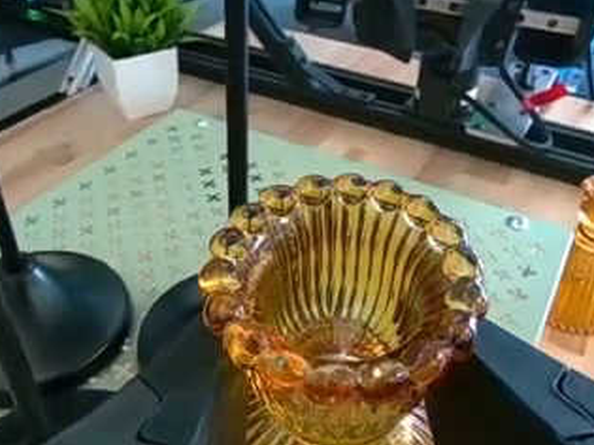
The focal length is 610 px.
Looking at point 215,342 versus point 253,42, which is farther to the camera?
point 253,42

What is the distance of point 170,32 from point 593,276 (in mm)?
420

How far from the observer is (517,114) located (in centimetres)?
58.9

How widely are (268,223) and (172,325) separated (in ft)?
0.378

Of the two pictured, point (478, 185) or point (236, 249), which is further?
point (478, 185)

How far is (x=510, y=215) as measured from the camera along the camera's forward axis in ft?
0.908

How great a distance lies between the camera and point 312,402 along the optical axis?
84mm

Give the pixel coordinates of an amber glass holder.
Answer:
[342,342]

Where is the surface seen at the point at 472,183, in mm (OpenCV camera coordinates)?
(155, -34, 546)

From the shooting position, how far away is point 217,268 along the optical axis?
0.090 m

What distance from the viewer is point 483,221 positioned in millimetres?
273

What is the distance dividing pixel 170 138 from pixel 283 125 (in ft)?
0.994

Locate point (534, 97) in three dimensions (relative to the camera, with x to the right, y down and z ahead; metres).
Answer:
(0.228, -0.121, 0.594)

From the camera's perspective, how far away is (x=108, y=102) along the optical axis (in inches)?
25.62

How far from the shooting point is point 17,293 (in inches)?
7.72

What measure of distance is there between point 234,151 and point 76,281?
0.280ft

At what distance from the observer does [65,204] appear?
27.4cm

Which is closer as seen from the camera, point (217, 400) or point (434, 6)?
point (217, 400)
